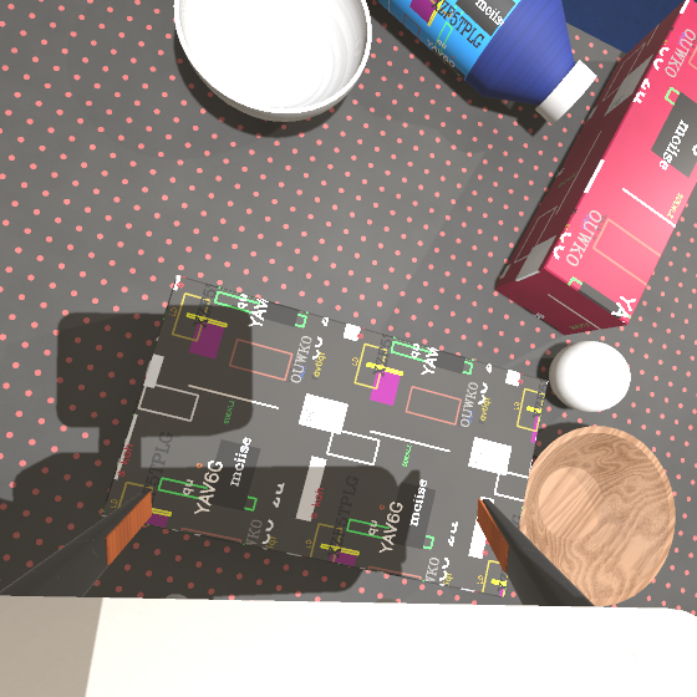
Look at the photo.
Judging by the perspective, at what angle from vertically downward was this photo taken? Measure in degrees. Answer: approx. 11°
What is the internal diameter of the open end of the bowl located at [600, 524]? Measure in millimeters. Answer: approx. 86 millimeters
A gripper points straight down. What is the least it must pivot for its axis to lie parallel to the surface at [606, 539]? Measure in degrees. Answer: approx. 45°
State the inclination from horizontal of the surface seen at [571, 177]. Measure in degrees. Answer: approx. 90°
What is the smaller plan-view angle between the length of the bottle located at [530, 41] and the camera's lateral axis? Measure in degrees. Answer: approx. 39°
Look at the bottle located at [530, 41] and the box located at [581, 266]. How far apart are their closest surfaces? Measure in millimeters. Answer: approx. 20 millimeters
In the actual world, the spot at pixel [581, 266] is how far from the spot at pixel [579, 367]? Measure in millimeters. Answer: approx. 53 millimeters
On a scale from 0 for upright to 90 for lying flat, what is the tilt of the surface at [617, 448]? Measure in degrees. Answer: approx. 44°
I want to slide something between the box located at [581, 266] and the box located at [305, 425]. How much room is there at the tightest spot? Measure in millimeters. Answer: approx. 46 millimeters
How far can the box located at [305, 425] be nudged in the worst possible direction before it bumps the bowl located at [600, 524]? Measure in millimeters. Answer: approx. 12 millimeters
